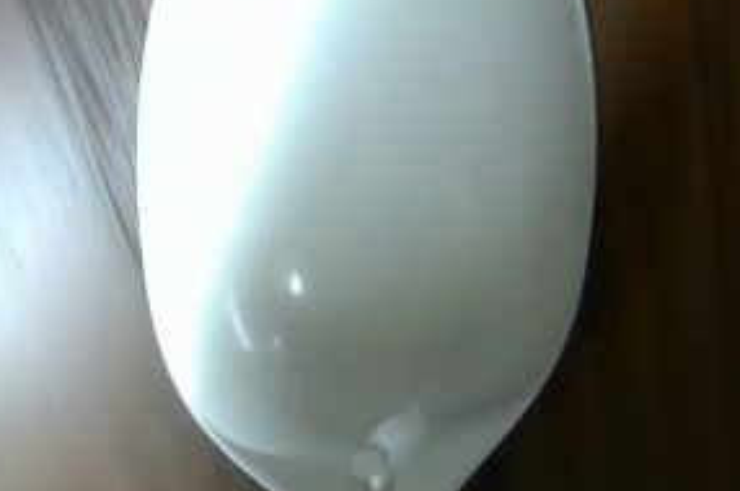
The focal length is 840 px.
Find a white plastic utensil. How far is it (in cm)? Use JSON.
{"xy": [366, 89], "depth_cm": 6.6}
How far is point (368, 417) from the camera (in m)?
0.08
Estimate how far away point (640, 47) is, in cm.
6.6
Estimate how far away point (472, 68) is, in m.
0.07
